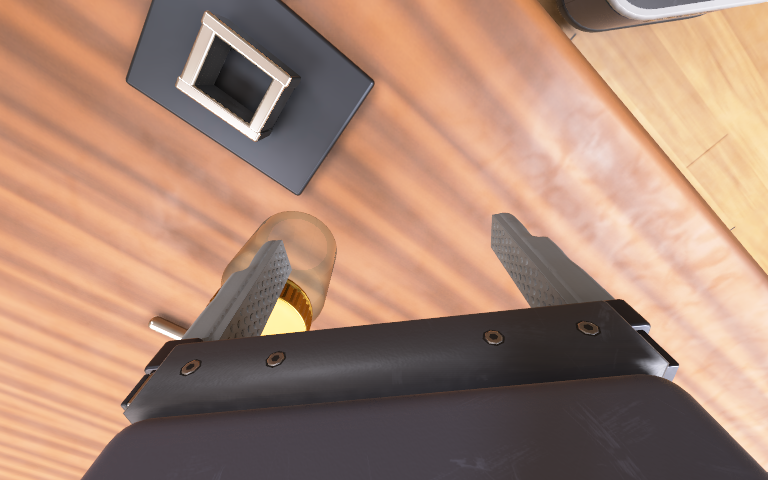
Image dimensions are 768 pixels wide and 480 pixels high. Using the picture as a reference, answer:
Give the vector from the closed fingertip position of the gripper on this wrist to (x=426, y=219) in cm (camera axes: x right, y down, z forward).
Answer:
(3.3, -1.9, 8.7)

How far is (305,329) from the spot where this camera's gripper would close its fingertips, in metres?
0.068

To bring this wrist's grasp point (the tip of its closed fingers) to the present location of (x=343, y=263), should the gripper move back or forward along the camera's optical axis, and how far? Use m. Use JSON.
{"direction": "forward", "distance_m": 0.106}

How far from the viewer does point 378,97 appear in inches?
8.18

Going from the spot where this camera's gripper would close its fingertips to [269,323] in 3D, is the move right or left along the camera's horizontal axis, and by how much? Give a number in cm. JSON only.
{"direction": "left", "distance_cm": 6.6}

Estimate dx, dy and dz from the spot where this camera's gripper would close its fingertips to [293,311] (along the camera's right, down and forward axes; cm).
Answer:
(-5.2, 3.8, 0.2)

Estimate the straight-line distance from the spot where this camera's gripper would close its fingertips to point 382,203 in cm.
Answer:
8.6

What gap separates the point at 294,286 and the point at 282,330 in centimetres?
2.5

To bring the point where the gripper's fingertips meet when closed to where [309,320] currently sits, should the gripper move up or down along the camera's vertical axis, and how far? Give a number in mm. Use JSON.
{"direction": "down", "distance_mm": 47}

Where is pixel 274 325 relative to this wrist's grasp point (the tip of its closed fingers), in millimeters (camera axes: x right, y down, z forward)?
(-64, 46, 7)

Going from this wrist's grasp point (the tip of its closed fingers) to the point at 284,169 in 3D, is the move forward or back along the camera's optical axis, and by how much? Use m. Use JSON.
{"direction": "forward", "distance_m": 0.058}

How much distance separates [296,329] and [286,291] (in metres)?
0.023

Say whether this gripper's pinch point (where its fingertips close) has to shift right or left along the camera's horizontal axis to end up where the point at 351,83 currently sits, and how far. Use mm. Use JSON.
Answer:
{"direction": "left", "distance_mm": 23}

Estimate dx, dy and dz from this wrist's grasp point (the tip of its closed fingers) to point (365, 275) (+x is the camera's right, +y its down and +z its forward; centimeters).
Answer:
(-1.9, 3.1, 11.2)

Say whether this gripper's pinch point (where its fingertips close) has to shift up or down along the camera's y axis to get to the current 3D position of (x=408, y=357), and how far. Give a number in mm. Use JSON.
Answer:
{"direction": "down", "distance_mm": 24}

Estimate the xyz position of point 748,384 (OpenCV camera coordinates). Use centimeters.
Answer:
(42.5, 16.9, 35.3)

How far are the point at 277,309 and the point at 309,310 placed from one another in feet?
0.073

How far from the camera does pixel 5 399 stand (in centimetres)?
35.0

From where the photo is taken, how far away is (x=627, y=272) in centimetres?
27.7

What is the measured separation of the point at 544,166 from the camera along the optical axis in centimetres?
23.1
